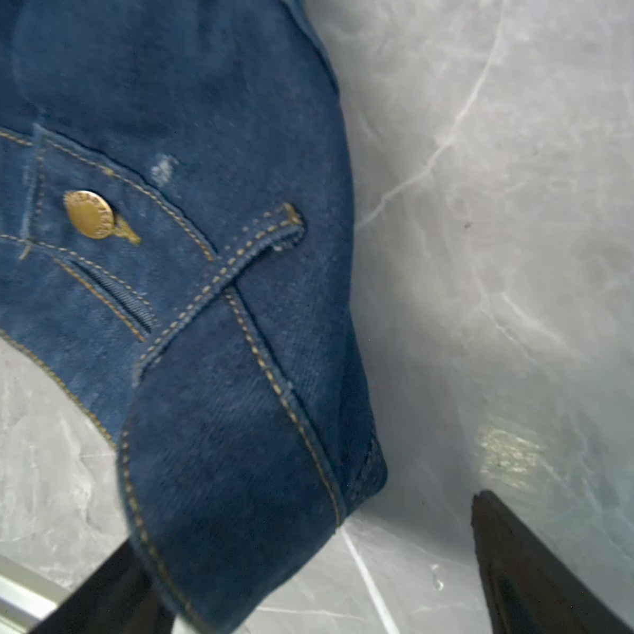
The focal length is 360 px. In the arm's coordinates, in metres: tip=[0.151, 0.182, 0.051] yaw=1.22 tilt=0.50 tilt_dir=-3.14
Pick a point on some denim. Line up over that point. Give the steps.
Denim: pixel (171, 106)
Going straight down, the gripper lands at: (326, 510)
Gap right in the image ≈ -0.051 m
Gap up in the image ≈ 0.109 m
Image right, in the arm's axes = (cos(yaw), sin(yaw)) = (cos(1.22), sin(1.22)) = (0.344, 0.939)
Image up, in the arm's axes = (-sin(yaw), cos(yaw)) = (-0.939, 0.344)
Move = gap right · image right + gap up · image up = -0.051 · (0.344, 0.939) + 0.109 · (-0.939, 0.344) = (-0.120, -0.010) m
Target = tip + move = (0.151, 0.182) + (-0.120, -0.010) = (0.031, 0.172) m
Distance to move = √((-0.120)² + (-0.010)²) = 0.120 m
Already lined up (within 0.02 m)? 0.120 ≥ 0.02, so no
